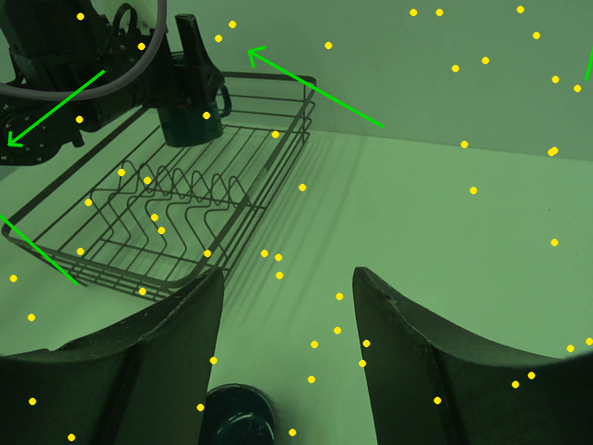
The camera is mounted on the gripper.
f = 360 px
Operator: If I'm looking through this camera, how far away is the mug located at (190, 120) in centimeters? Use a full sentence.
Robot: From the lens, the mug located at (190, 120) is about 47.0 centimeters away.
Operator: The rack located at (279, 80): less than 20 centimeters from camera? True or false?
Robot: False
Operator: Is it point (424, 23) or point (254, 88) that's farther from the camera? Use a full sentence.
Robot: Checking point (424, 23) against point (254, 88), the farther from the camera turns out to be point (254, 88).
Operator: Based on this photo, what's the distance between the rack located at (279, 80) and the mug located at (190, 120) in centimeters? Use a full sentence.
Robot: The vector from the rack located at (279, 80) to the mug located at (190, 120) has a length of 19.8 centimeters.
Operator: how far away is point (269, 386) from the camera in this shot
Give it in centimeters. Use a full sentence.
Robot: Looking through the camera, point (269, 386) is about 35.6 centimeters away.
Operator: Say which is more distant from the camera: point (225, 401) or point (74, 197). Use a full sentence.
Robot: Between point (225, 401) and point (74, 197), the one lying at greater depth is point (74, 197).
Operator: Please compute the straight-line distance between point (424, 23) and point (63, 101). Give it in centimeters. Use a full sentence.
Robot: Point (424, 23) and point (63, 101) are 44.5 centimeters apart.
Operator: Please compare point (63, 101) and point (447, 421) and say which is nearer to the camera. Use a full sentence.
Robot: Comparing point (63, 101) and point (447, 421), the smaller distance from the camera belongs to point (447, 421).
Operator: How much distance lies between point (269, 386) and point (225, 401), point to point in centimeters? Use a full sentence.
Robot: Measured point to point, point (269, 386) and point (225, 401) are 5.2 centimeters apart.
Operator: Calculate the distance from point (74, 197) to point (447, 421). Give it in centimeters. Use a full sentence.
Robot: The vector from point (74, 197) to point (447, 421) has a length of 67.3 centimeters.
